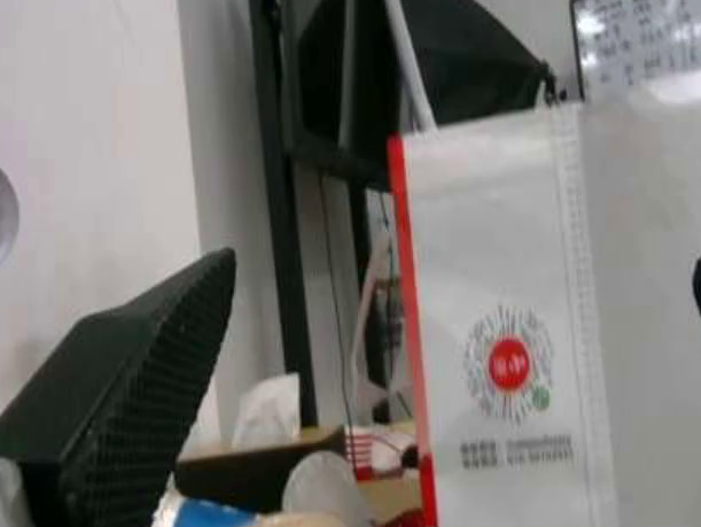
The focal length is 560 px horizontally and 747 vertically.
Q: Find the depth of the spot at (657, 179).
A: Roughly 23.9 cm from the viewpoint.
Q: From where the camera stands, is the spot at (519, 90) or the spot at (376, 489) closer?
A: The spot at (376, 489) is closest.
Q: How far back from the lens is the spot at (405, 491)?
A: That's 77.0 cm.
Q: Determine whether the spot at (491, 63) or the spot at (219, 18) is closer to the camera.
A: The spot at (219, 18) is in front.
